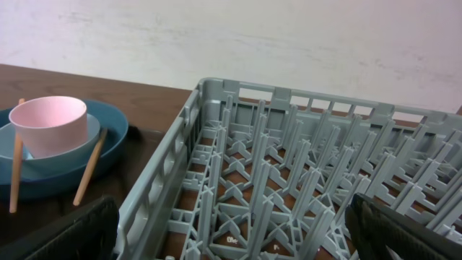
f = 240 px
fingertips to the pink-white cup @ x=48, y=118 under 23 centimetres?
A: No
B: Yes
Answer: A
What's the range from the camera to the wooden chopstick @ x=97, y=151?
A: 28.3 centimetres
B: 10.8 centimetres
C: 6.7 centimetres
D: 17.5 centimetres
Answer: A
Gripper needs to go left or right to reach the wooden chopstick @ x=97, y=151?
A: right
B: left
Answer: B
